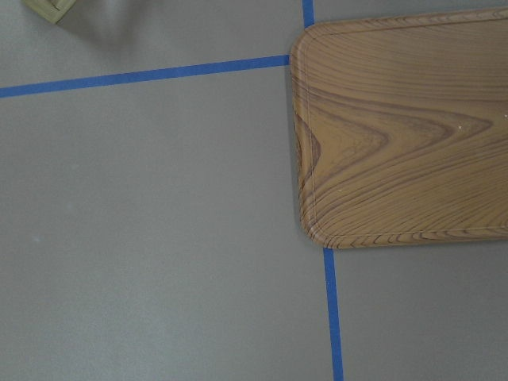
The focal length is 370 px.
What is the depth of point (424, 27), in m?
0.34
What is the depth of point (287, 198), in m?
0.37
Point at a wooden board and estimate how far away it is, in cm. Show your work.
Pixel: (396, 126)
Edge pixels: (398, 18), (410, 244)
Apparent span = sqrt((410 - 398)^2 + (244 - 18)^2) = 226 px
Real span: about 21.4 cm
Depth = focal length * real span / apparent span = 370 * 21.4 / 226 = 35.0 cm
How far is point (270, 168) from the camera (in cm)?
37.3
